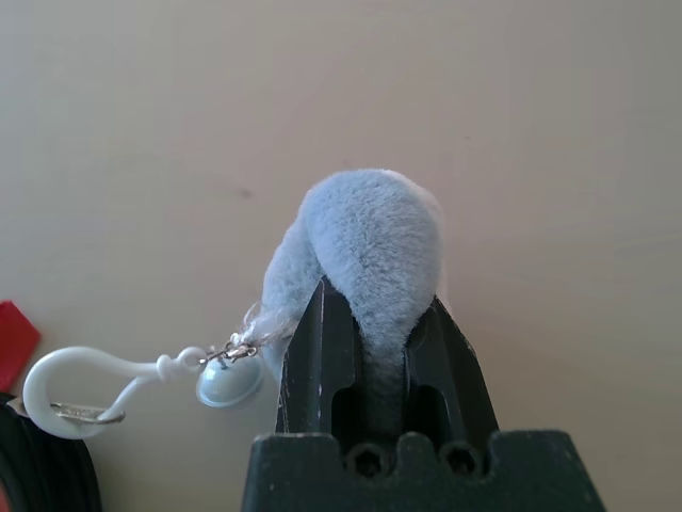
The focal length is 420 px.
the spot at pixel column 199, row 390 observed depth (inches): 5.8
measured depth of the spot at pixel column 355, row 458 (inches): 2.4
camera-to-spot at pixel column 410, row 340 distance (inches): 3.5
